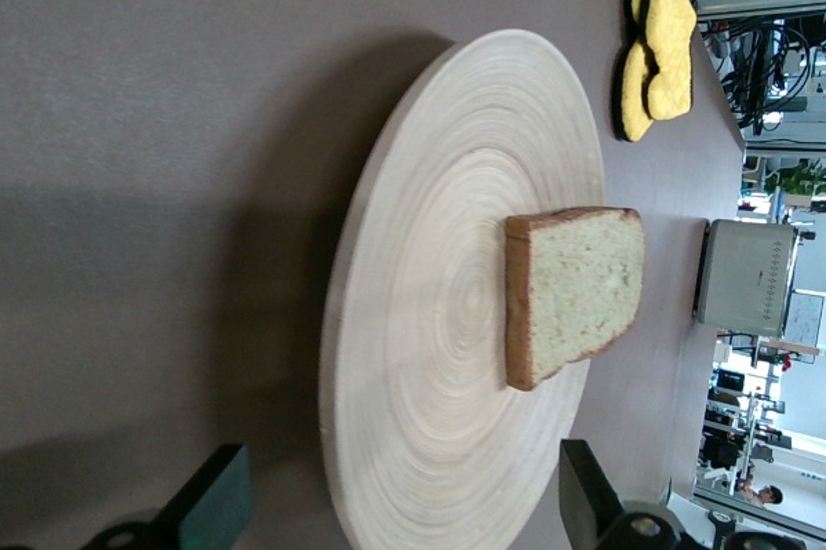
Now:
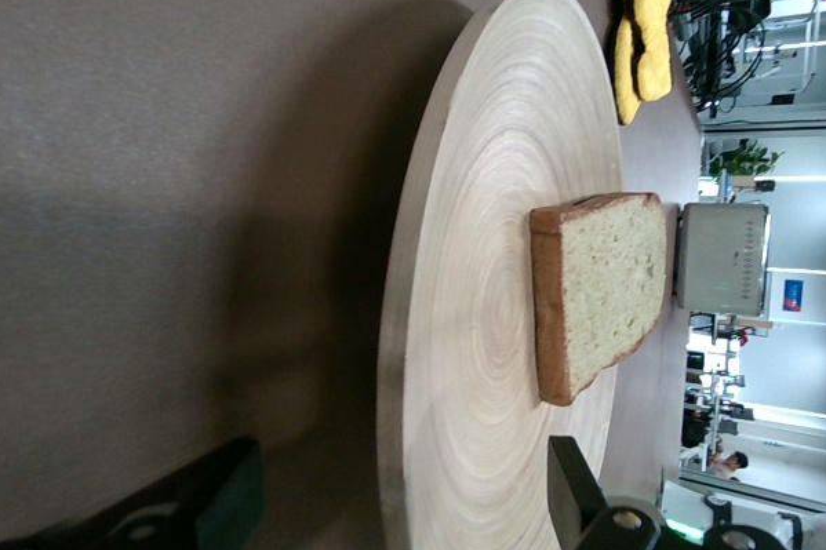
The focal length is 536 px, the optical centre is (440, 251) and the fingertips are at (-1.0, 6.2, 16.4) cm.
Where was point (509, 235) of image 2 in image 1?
[481, 237]
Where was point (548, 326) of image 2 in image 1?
[515, 319]
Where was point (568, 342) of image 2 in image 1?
[533, 335]
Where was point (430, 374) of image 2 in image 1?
[387, 343]
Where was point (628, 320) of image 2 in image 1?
[598, 322]
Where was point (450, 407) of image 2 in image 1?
[407, 373]
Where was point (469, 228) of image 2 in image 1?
[436, 228]
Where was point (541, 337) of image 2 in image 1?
[510, 328]
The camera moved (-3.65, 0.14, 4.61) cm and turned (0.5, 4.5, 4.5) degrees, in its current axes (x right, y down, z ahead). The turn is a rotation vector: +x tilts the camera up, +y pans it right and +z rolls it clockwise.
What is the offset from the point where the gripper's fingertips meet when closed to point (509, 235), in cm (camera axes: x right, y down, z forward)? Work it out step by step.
Same point in image 1: (481, 237)
Lens distortion: small
Corrected for the turn = (481, 237) rotated by (-0.5, -4.5, -4.5) degrees = (438, 240)
Disparity in x = 438 - 509 = -71 px
Pixels from centre = 438 - 440 = -2 px
Depth = (focal length * move right - pixels from centre * move ahead) / disparity = (536 * (-3.65) - (-2) * 4.61) / (-71) = (-1956.4 - (-9.22)) / (-71) = -1947.18 / (-71) = 27.4 cm
Right of the camera = (x - centre x) * depth / focal length = (509 - 440) * 27.4 / 536 = 3.5 cm
Down from the camera = (y - centre y) * depth / focal length = (235 - 251) * 27.4 / 536 = -0.8 cm
From the fingertips = (right, down, depth) - fingertips = (3.5, -0.8, 27.4) - (-1.0, 6.2, 16.4) = (4.5, -7.0, 11.0) cm
If I closed now, would that point be between the fingertips? no
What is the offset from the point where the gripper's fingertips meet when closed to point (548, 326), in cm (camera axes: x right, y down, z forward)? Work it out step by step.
Same point in image 1: (515, 319)
Lens distortion: small
Corrected for the turn = (515, 319) rotated by (-0.5, -4.5, -4.5) degrees = (478, 319)
Disparity in x = 478 - 548 = -70 px
Pixels from centre = 478 - 440 = 38 px
Depth = (focal length * move right - pixels from centre * move ahead) / disparity = (536 * (-3.65) - 38 * 4.61) / (-70) = (-1956.4 - 175.18) / (-70) = -2131.58 / (-70) = 30.5 cm
Right of the camera = (x - centre x) * depth / focal length = (548 - 440) * 30.5 / 536 = 6.1 cm
Down from the camera = (y - centre y) * depth / focal length = (326 - 251) * 30.5 / 536 = 4.3 cm
From the fingertips = (right, down, depth) - fingertips = (6.1, 4.3, 30.5) - (-1.0, 6.2, 16.4) = (7.1, -1.9, 14.1) cm
If I closed now, would that point be between the fingertips? no
